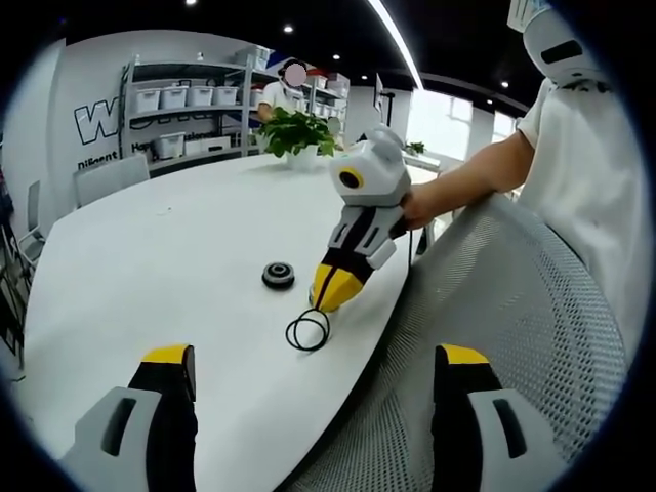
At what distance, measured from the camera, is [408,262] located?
14.47 inches

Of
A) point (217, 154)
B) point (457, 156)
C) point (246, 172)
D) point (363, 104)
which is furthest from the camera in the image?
point (363, 104)

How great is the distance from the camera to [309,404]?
0.16 metres

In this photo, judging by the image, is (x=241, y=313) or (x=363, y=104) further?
(x=363, y=104)

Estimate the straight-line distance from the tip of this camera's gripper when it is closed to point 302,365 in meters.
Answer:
0.10

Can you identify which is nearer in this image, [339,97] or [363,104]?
[339,97]

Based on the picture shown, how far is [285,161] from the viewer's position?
1171 mm

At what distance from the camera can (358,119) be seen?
4.84 meters

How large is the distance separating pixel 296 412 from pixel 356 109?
602.2 cm

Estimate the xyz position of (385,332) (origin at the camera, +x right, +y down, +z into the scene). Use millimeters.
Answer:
(77, 102, 247)

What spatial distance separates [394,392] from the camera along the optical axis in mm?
162

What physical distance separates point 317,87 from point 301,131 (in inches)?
126.59

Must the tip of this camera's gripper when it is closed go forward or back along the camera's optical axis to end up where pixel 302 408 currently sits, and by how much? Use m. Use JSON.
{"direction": "forward", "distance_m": 0.037}

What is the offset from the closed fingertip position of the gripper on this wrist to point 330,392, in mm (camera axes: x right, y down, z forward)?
(3, 72, 53)

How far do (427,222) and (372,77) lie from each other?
579.0cm

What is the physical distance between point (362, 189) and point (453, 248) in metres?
0.17

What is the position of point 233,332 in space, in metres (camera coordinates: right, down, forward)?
(-0.101, 0.092, 0.214)

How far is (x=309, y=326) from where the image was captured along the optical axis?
236mm

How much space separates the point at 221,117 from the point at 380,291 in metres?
3.00

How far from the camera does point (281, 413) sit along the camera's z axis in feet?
0.48

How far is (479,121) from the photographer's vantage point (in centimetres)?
347.4

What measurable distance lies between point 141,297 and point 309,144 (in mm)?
862

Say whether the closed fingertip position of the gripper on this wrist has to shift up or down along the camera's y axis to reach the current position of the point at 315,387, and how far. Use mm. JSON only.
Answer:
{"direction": "down", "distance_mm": 69}

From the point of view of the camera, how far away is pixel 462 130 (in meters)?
3.79

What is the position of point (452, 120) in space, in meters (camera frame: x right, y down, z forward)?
(3.070, -3.091, 3.823)

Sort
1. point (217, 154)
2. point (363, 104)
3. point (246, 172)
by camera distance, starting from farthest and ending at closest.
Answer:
point (363, 104), point (217, 154), point (246, 172)

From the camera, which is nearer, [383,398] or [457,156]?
[383,398]
